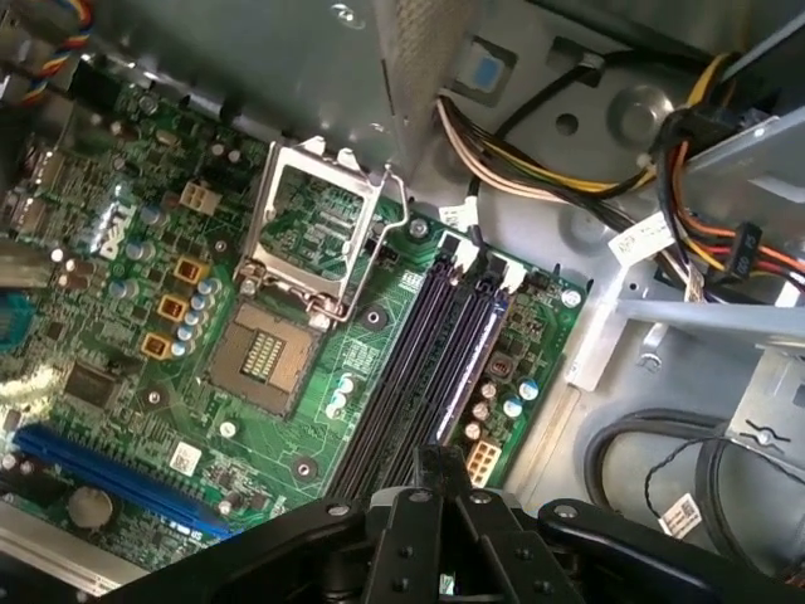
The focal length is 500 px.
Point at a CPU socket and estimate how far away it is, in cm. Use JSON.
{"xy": [271, 360], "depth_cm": 22.0}
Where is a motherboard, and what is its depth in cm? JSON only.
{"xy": [162, 313], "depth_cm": 21.5}
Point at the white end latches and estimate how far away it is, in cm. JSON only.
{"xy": [505, 268], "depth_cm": 19.8}
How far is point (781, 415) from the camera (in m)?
0.17
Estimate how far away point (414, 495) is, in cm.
11.1
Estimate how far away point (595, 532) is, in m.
0.10
